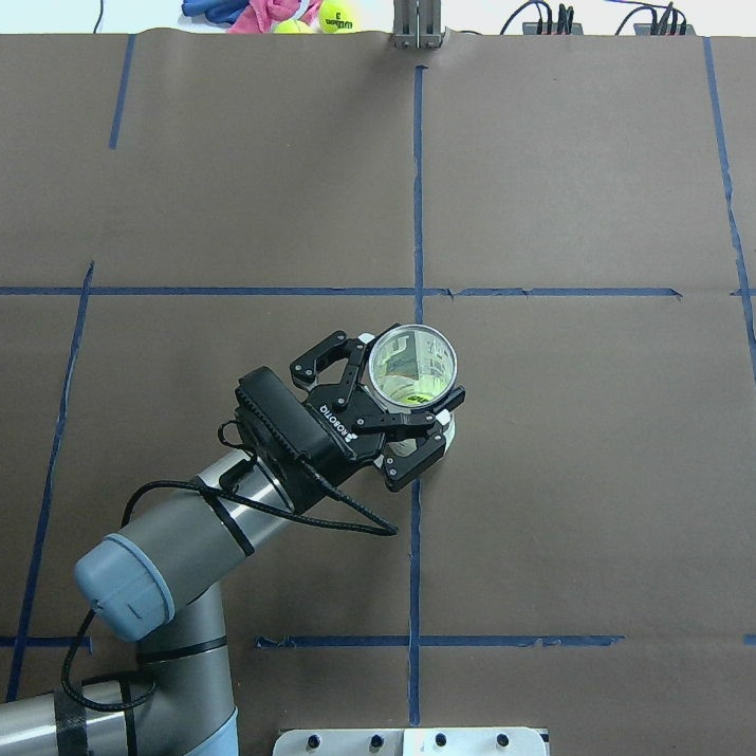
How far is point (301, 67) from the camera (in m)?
1.02
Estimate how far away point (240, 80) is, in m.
1.02
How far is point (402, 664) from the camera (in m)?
0.75
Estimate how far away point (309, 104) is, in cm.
99.7
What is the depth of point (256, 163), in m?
0.97
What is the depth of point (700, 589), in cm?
78.0
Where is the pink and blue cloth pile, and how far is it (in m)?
(241, 16), 1.159 m
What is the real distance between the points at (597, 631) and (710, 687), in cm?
12.0
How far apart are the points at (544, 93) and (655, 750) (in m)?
0.81
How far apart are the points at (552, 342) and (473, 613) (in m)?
0.33
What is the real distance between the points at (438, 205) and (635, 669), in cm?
58.6
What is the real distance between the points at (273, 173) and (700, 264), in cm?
55.4
